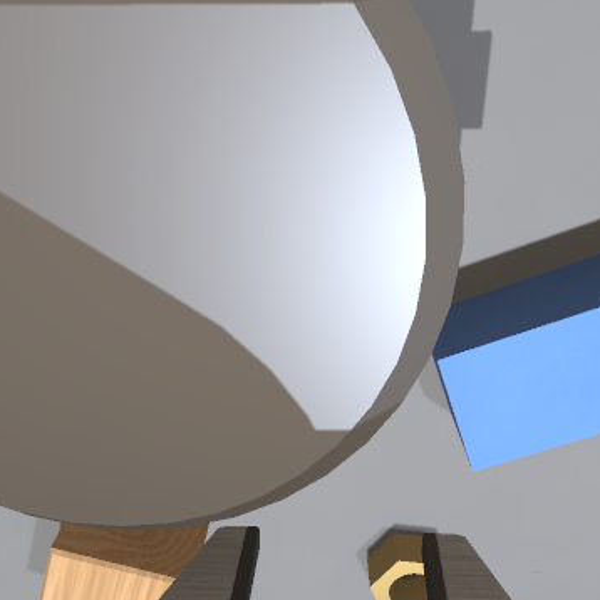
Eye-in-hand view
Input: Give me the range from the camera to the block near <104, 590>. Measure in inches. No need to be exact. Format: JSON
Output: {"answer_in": 7}
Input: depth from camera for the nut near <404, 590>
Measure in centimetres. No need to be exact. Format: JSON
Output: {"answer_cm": 22}
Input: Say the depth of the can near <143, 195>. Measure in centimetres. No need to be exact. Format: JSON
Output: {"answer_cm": 5}
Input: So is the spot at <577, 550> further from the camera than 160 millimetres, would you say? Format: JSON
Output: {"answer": true}
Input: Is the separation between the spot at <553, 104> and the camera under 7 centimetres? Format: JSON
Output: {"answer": false}
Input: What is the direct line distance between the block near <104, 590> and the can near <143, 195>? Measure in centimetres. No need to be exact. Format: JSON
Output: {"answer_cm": 17}
